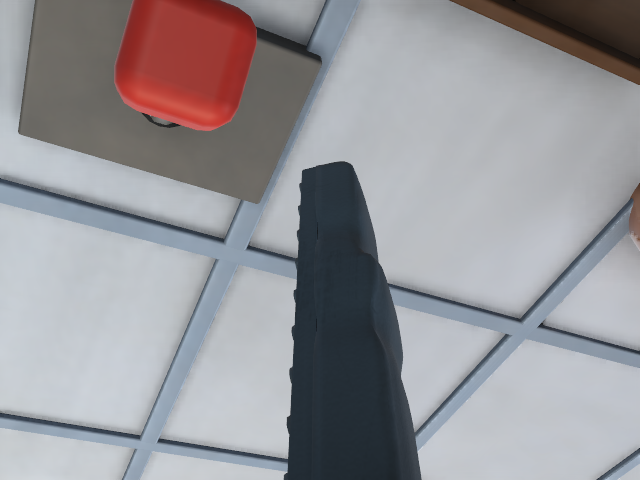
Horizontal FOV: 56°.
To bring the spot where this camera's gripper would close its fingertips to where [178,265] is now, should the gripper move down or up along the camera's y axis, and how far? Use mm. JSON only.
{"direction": "down", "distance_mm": 25}

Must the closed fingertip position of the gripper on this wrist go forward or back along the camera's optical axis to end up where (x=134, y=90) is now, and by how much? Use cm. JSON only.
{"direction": "forward", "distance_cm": 1.9}

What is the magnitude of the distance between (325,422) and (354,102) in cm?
29.1

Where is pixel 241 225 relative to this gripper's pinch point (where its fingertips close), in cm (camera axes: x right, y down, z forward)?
(-4.9, -0.3, 25.7)

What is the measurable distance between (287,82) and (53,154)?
0.148m

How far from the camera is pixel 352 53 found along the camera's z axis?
32.9 cm

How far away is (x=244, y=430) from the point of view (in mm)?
560

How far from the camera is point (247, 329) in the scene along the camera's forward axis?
469mm

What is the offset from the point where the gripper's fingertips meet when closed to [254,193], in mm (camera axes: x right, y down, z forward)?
(-38, -21, 231)

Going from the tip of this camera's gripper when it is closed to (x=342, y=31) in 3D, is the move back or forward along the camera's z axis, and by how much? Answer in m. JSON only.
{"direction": "forward", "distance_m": 0.177}

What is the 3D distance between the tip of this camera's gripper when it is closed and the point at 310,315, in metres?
0.047

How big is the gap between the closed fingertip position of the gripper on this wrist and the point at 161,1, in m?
0.068

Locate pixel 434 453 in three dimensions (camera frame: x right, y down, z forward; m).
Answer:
(0.115, 0.215, 0.610)

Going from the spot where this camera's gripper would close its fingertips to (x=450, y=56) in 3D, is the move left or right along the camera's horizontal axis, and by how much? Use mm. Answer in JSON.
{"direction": "right", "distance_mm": 73}

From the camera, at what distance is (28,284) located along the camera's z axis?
1.389 feet

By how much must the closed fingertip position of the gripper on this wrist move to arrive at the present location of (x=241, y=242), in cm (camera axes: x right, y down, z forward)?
(-5.0, 0.8, 26.7)

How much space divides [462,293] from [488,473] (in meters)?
0.287

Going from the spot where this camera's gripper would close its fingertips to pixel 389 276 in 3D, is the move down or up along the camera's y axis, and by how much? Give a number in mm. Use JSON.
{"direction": "down", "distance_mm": 33}

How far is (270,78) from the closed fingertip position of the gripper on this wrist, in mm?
201

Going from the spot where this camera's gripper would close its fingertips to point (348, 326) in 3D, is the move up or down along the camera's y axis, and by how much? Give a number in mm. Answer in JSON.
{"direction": "down", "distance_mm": 19}
